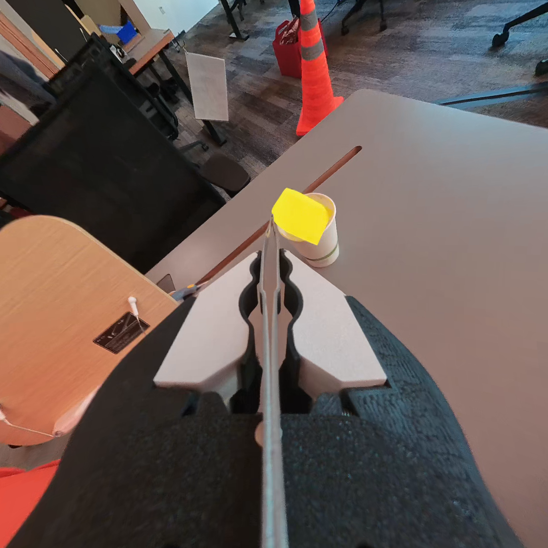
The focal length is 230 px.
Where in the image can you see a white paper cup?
[324, 246]

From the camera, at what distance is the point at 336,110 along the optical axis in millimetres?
595

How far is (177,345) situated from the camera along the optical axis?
0.07 m

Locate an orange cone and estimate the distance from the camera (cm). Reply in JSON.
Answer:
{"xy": [314, 65], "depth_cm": 129.5}

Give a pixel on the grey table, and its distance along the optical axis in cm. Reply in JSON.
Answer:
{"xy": [444, 267], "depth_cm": 33.7}

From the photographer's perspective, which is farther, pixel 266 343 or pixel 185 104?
pixel 185 104

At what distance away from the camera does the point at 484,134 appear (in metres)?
0.40

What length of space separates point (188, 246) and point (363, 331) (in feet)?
1.96

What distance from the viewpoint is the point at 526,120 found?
107.9 centimetres

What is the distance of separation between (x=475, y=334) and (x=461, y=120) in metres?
0.40

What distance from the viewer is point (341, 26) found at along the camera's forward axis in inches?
87.41

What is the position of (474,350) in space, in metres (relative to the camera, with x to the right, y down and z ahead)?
(0.247, 0.094, 0.284)

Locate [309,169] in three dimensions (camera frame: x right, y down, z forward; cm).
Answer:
(8.5, -24.9, 54.5)

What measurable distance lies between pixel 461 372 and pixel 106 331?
0.48 meters

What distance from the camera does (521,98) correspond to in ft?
3.73

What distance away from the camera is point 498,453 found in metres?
0.24

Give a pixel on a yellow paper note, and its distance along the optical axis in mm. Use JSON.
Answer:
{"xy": [299, 219], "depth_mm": 316}

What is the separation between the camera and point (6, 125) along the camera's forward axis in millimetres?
1570

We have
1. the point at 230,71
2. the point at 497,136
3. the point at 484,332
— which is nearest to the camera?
the point at 484,332

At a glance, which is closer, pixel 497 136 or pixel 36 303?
pixel 36 303

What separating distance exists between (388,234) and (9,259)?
20.45 inches
